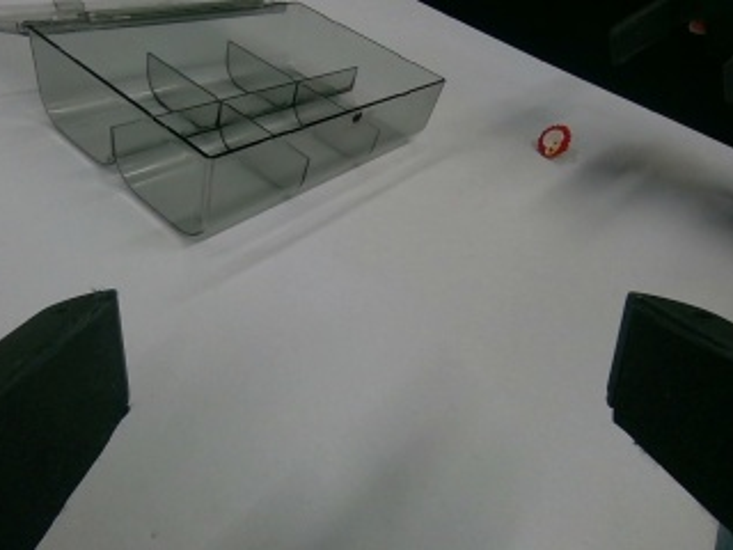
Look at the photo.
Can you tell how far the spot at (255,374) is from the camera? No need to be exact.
7 inches or so.
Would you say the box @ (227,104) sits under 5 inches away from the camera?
No.
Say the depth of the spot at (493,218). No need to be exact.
12 inches or so.
